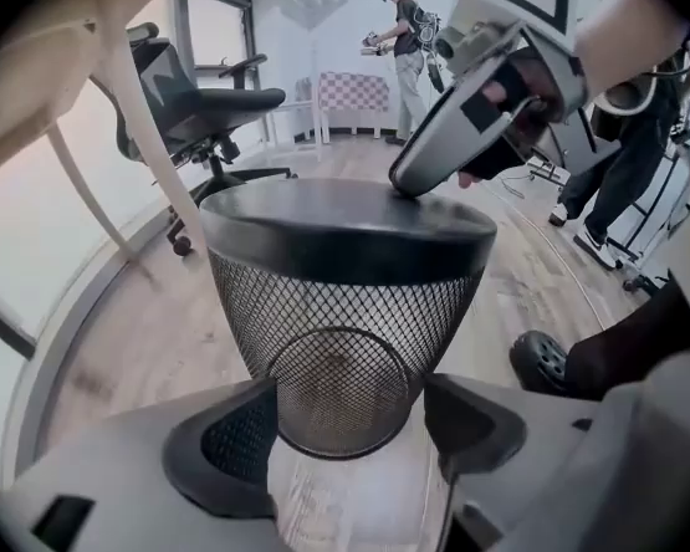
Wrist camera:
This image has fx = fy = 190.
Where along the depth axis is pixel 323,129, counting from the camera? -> about 174.8 centimetres
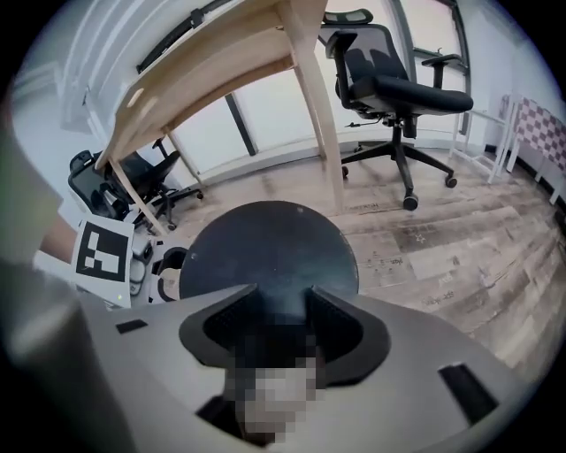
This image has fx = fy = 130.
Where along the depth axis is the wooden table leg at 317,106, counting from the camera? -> about 29.5 centimetres
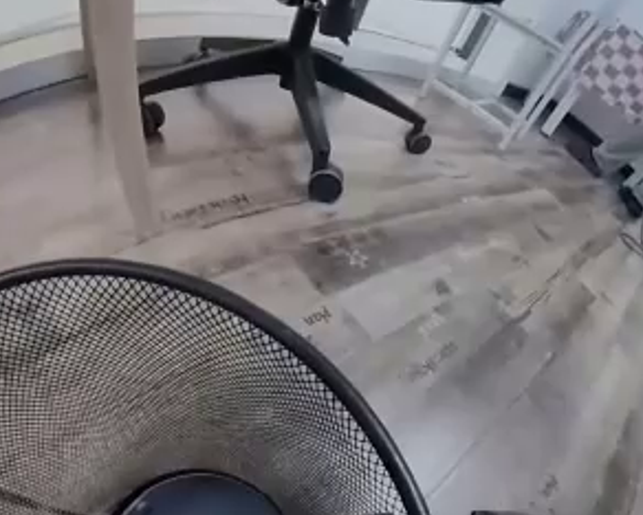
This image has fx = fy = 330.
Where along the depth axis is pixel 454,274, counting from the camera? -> about 57.9 centimetres
